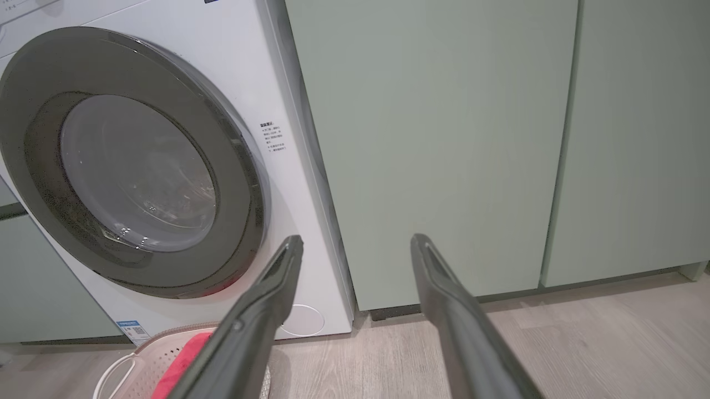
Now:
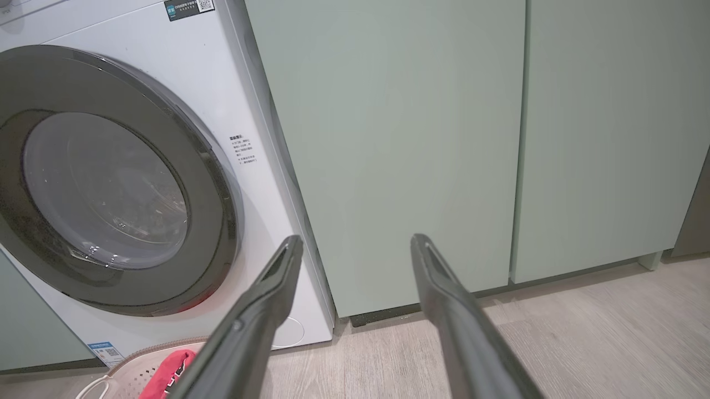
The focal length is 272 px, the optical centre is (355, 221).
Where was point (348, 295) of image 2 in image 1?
[370, 289]
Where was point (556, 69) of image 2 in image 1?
[607, 59]
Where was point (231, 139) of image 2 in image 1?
[261, 126]
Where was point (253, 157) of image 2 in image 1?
[282, 145]
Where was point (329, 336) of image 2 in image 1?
[349, 328]
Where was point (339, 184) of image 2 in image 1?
[368, 176]
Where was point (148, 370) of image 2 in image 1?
[173, 350]
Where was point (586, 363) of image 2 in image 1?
[618, 374]
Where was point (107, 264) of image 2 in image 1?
[138, 245]
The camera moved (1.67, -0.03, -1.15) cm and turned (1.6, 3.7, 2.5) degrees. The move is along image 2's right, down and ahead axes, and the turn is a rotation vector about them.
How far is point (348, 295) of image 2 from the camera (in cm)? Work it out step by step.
Same point in image 1: (370, 289)
Lens distortion: small
Corrected for the turn = (370, 289) rotated by (-1.6, -3.7, -2.5) degrees = (356, 297)
Parallax in x = 356 - 348 = 8 px, too small to triangulate
Estimated depth ~ 62.8 cm
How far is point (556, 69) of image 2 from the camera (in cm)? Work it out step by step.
Same point in image 1: (607, 59)
Lens distortion: too large to triangulate
Estimated depth ~ 44.2 cm
